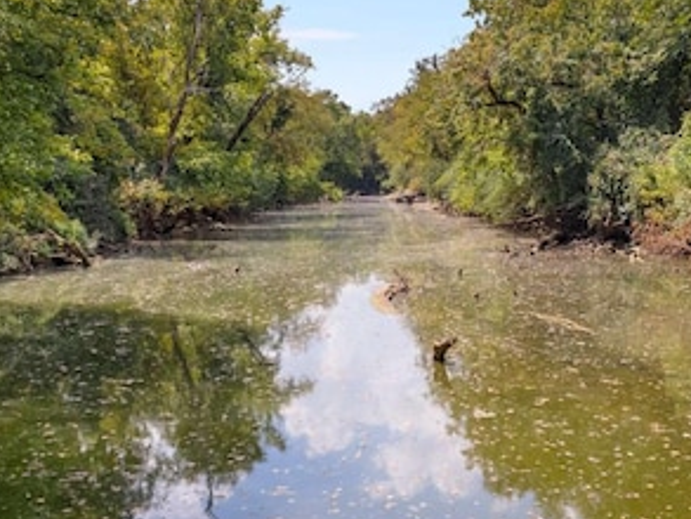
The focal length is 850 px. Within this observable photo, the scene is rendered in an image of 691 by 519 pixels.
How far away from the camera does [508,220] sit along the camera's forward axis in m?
47.0

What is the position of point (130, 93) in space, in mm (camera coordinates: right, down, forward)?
(-10360, -8090, 41959)

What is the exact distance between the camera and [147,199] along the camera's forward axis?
1592 inches

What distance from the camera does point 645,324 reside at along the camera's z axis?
1701 cm

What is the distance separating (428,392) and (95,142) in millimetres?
21448

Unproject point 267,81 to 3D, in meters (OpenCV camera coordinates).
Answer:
(-4.57, -10.66, 51.08)

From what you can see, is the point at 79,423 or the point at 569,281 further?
the point at 569,281

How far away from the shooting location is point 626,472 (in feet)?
28.4

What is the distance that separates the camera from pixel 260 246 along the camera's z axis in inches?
1507

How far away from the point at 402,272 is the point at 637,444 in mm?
18276

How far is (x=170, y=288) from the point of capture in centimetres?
2382

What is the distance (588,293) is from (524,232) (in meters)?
22.3

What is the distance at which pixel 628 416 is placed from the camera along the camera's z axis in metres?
10.6

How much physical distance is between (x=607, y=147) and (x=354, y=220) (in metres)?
27.9

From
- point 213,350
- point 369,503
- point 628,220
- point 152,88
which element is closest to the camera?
point 369,503

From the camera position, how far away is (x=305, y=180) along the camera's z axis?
7816 cm

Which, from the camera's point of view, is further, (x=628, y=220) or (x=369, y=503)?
(x=628, y=220)

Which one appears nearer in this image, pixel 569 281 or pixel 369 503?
pixel 369 503

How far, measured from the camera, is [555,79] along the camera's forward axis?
3524cm

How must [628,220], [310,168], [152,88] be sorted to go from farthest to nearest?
[310,168] → [152,88] → [628,220]

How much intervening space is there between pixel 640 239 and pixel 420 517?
83.0ft

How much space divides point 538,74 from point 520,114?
2223mm

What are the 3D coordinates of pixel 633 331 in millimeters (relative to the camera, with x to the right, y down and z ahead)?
(5648, 1408, 16246)
